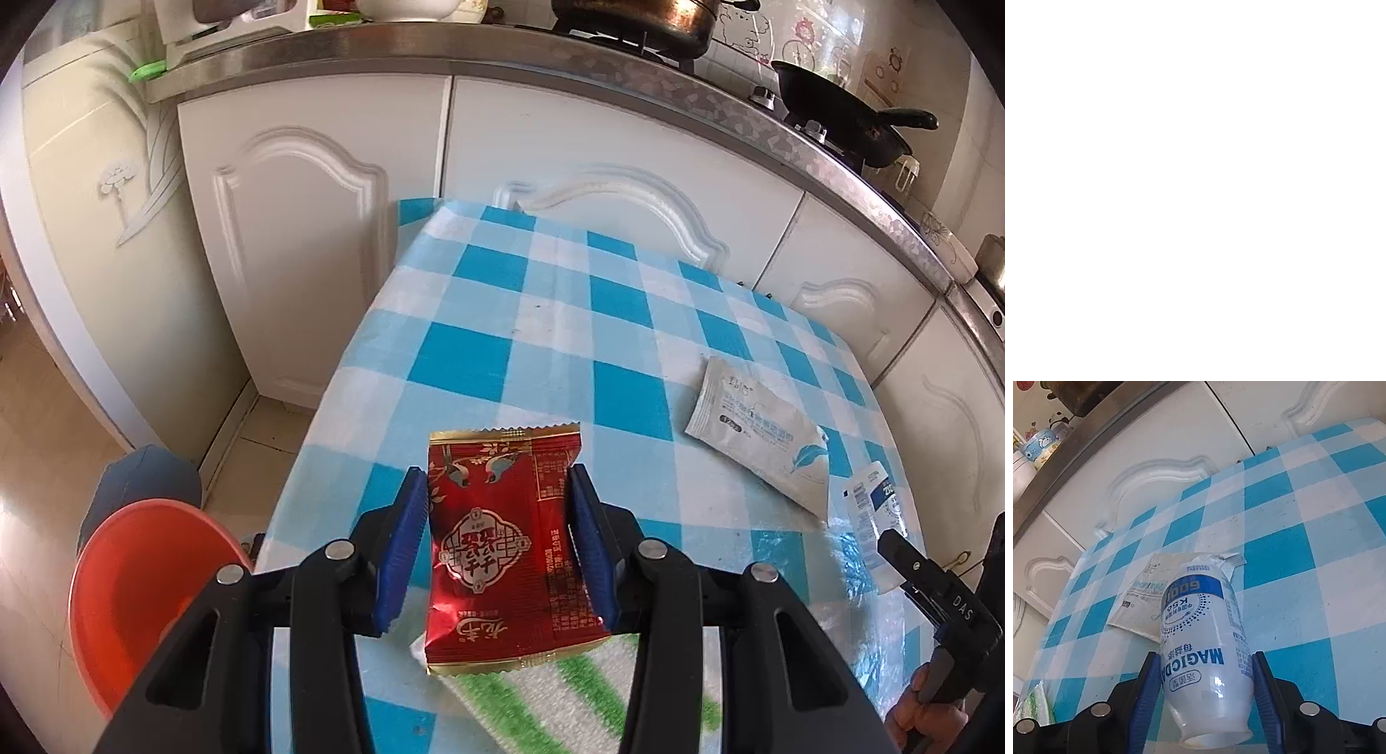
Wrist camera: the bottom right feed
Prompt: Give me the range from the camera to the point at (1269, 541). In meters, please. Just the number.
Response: 0.217

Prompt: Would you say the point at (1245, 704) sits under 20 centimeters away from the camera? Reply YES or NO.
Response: YES

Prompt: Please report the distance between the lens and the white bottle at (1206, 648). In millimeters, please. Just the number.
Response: 99

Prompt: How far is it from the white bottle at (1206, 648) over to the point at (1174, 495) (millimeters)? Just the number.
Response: 382

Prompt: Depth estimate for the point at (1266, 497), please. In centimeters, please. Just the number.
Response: 26.9

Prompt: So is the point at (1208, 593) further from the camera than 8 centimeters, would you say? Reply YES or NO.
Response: YES

